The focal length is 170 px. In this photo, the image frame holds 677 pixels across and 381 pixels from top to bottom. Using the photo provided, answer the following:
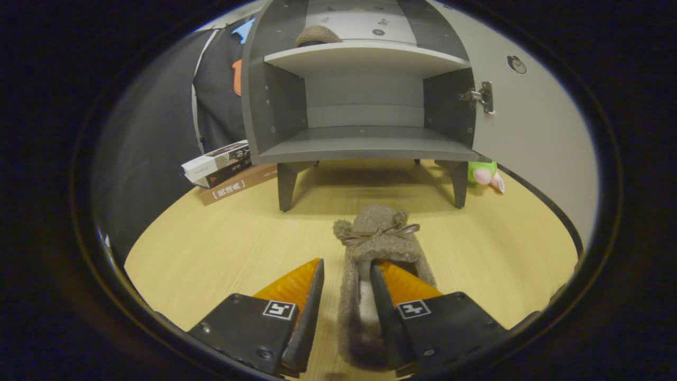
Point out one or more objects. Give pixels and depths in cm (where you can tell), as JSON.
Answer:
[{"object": "shoe cabinet", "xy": [365, 144], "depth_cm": 24.1}, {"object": "fuzzy brown shoe", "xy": [378, 233]}]

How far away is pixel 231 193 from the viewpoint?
1.321 ft

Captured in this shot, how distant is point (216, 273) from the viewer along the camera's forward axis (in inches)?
6.73

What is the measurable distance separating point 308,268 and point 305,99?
469mm

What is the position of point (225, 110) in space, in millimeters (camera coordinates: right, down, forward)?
(-570, -455, 574)

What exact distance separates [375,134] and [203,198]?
46.8 cm

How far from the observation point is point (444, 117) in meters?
0.284

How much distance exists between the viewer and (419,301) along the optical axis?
66 millimetres

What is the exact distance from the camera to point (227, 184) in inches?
15.18

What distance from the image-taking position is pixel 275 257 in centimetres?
21.3

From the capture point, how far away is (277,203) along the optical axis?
0.346 meters

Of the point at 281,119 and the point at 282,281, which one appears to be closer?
the point at 282,281

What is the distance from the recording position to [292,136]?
0.353 m

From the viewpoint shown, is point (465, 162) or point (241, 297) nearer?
point (241, 297)

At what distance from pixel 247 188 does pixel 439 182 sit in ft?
1.691

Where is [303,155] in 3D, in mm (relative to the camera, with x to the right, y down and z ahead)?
(-55, -60, 230)

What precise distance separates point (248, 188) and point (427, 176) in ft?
1.626

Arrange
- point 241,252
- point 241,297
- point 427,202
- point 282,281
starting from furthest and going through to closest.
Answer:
1. point 427,202
2. point 241,252
3. point 282,281
4. point 241,297
